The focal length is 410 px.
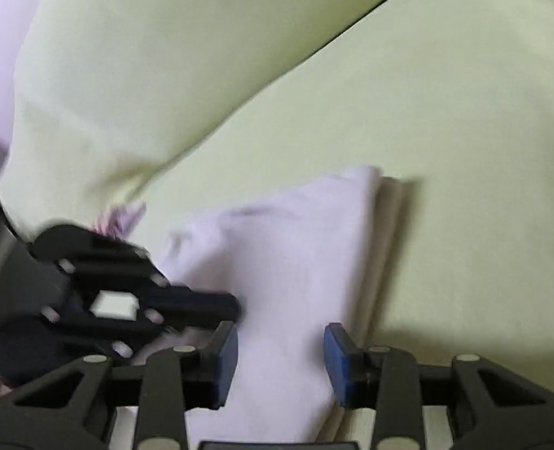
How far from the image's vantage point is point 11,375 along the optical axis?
19.4cm

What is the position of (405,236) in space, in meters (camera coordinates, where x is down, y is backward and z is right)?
(0.005, -0.184, 0.060)

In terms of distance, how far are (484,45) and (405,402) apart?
22.8 cm

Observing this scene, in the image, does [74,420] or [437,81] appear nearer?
[74,420]

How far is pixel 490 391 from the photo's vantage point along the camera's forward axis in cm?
7.6

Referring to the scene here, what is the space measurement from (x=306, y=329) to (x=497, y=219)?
9.5 cm

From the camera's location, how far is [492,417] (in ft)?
0.196

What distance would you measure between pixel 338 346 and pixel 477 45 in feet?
0.696

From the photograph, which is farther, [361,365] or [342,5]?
[342,5]

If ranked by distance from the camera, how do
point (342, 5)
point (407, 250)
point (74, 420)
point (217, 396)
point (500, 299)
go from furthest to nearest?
point (342, 5) → point (407, 250) → point (500, 299) → point (217, 396) → point (74, 420)

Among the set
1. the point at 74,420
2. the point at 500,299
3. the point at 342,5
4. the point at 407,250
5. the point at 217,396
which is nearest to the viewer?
the point at 74,420

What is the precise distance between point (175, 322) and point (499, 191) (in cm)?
18.6

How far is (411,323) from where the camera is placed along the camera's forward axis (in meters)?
0.153

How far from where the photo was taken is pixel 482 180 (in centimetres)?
16.5

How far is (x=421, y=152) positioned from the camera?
0.682 ft

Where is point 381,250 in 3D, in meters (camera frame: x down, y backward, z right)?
(0.012, -0.190, 0.049)

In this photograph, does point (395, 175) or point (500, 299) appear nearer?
point (500, 299)

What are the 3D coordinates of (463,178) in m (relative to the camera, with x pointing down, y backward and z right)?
(-0.022, -0.175, 0.086)

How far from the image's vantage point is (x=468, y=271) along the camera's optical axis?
0.481 ft

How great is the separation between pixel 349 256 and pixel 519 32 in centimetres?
16.9

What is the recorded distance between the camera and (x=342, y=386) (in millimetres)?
96

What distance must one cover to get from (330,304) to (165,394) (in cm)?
11.7

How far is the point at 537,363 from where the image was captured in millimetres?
104
